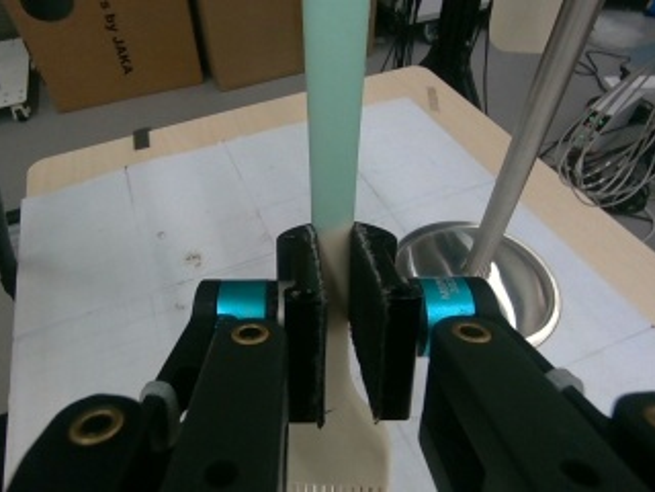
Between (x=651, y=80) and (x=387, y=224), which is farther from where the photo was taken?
(x=651, y=80)

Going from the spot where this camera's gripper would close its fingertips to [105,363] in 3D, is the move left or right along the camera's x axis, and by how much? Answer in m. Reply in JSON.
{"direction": "left", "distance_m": 0.180}

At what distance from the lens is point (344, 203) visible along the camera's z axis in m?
0.085

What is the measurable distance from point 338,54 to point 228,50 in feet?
6.021

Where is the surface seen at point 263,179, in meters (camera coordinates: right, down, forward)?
(-0.074, -0.075, 0.501)

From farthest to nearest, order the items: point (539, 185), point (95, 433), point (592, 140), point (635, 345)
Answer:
point (592, 140), point (539, 185), point (635, 345), point (95, 433)

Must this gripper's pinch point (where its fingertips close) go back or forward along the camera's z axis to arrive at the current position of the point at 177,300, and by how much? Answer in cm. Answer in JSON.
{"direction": "forward", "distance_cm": 27.8}

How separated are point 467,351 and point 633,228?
1519 millimetres

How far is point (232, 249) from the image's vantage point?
432 millimetres

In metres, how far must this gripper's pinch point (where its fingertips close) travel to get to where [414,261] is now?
0.314

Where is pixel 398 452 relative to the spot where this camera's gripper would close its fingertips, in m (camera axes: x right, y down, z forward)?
(0.049, 0.135, 0.198)

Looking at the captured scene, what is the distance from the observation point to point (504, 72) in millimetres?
1950

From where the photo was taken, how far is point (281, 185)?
49.4 centimetres

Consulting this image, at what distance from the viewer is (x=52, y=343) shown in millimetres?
359

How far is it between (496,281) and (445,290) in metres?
0.338

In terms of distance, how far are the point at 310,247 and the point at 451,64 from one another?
58.50 inches

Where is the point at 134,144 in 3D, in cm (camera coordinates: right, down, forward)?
(-25.5, -13.4, 56.5)

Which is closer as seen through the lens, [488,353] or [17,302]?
[488,353]

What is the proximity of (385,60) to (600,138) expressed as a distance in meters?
0.894

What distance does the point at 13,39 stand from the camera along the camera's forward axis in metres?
1.987

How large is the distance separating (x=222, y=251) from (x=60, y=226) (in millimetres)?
184

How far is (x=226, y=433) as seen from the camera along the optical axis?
0.164 ft

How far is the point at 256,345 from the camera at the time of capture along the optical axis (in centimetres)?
6.6

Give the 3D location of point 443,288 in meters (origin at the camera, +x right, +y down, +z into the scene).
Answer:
(0.021, 0.008, 0.084)

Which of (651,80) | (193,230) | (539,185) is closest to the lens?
(193,230)

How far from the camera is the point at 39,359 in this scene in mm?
350

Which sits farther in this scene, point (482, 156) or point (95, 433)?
point (482, 156)
